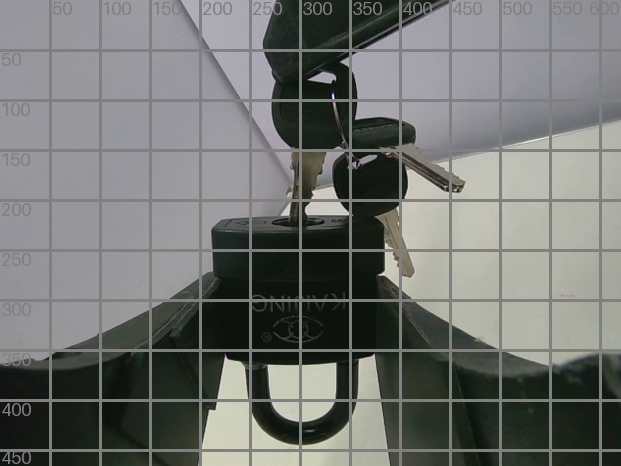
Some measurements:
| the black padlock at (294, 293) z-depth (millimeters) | 119 |
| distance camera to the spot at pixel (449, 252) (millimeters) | 472 |
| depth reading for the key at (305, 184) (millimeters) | 131 |
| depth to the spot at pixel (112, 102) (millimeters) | 575 |
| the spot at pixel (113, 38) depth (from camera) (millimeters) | 588 |
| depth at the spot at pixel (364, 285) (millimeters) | 122 |
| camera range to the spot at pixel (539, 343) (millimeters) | 332 |
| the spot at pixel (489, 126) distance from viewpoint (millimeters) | 650 |
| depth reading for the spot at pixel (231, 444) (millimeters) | 403 |
